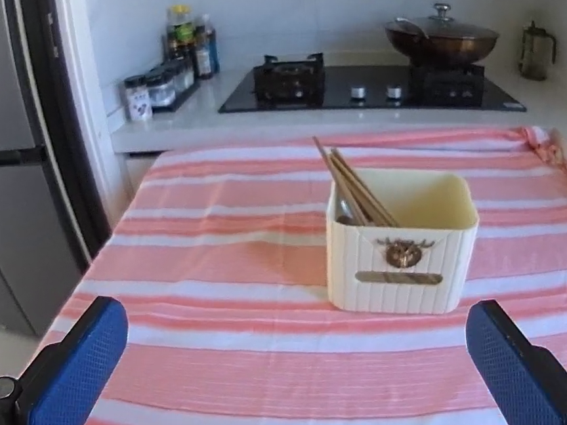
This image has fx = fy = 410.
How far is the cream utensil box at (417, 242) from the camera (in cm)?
42.9
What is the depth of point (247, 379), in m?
0.382
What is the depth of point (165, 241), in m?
0.597
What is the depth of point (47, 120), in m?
0.796
